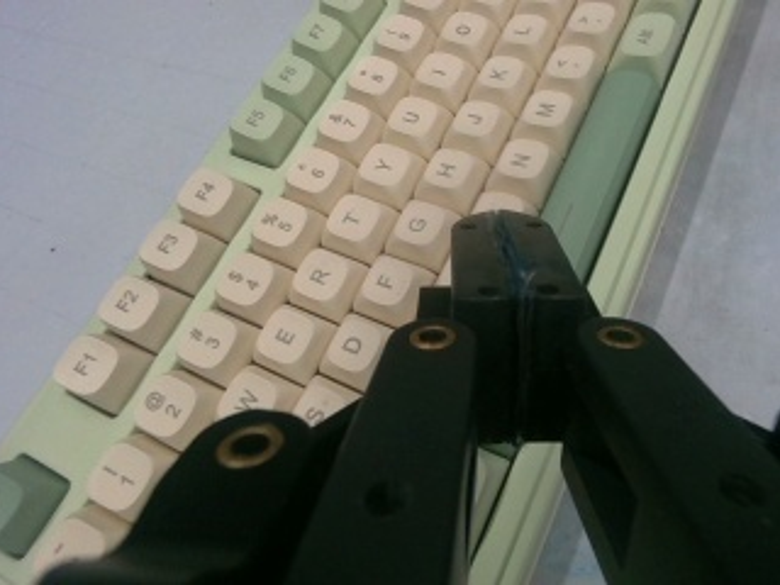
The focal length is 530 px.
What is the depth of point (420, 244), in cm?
14.3
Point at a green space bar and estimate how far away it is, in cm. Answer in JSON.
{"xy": [598, 147], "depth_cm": 14.7}
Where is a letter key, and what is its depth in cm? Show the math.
Pixel: (354, 232)
Edges: (329, 216), (386, 238)
Size in pixels = √((386 - 329)² + (238 - 216)²) = 61 px
Actual size ≈ 1.7 cm
Distance from the camera = focal length × actual size / size in pixels = 530 × 1.7 / 61 = 14.8 cm
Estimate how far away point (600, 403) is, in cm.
7.0
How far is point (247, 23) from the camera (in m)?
0.25
